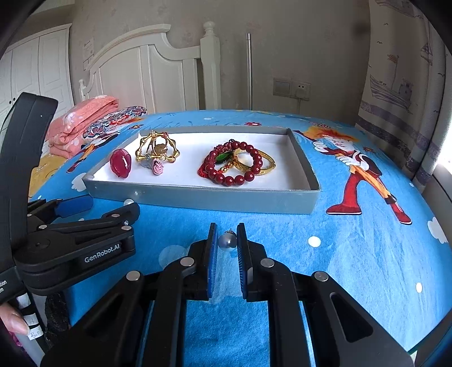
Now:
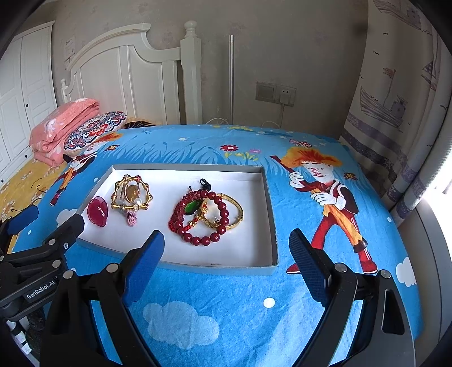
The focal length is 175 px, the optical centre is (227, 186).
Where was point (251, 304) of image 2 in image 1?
[295, 243]
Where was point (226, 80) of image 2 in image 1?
[244, 77]
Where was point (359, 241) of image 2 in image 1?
[389, 196]
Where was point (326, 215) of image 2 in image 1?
[353, 172]
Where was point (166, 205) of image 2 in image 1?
[194, 160]
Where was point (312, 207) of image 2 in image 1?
[338, 165]
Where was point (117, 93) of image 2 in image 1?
[137, 91]
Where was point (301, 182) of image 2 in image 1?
[324, 148]
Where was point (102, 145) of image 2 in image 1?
[125, 126]
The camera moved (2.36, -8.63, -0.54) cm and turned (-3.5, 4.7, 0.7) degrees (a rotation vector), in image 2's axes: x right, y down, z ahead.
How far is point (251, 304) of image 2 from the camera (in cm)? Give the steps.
Match in image 1: (295, 243)
Lens distortion: too large to triangulate
Depth by eye ≈ 15.6 cm
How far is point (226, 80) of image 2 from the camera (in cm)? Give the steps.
Match in image 1: (244, 77)
Lens distortion: too large to triangulate
Depth by eye ≈ 70.3 cm
